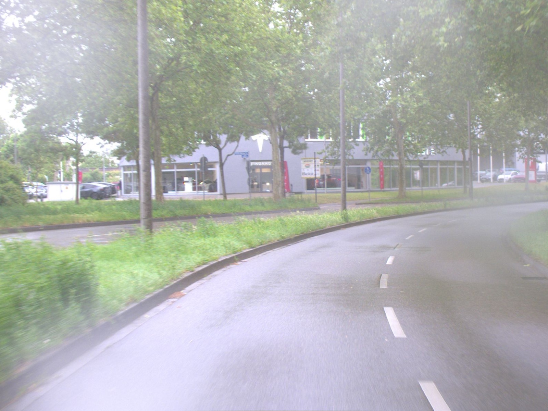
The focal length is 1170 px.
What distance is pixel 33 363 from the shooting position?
9108 mm

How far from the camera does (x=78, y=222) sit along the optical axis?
140 ft

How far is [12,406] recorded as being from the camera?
815 centimetres

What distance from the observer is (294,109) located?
73.8m

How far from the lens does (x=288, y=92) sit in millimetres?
64983

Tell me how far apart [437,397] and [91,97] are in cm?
3937

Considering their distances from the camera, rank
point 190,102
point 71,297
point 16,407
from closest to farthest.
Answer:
point 16,407
point 71,297
point 190,102

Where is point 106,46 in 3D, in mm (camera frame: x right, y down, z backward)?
(-5753, -5418, -40314)

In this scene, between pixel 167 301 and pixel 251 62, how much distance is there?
1500 inches

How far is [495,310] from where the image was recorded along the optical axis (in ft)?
51.2

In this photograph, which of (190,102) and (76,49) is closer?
(76,49)

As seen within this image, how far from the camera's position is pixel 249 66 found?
185 feet

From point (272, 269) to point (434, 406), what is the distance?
1400cm

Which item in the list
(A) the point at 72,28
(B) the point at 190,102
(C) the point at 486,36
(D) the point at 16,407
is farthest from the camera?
(B) the point at 190,102

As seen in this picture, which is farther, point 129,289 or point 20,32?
point 20,32

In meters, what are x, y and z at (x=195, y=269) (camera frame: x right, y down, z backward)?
(-1.28, 1.03, -19.00)

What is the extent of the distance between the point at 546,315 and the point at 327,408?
23.9ft

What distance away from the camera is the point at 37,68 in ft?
124

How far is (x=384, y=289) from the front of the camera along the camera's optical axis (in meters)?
18.5

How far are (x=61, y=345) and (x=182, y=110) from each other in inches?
1831

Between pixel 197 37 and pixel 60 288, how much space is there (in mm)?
41188

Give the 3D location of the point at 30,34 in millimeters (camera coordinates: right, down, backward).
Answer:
(-8275, -5790, -39961)
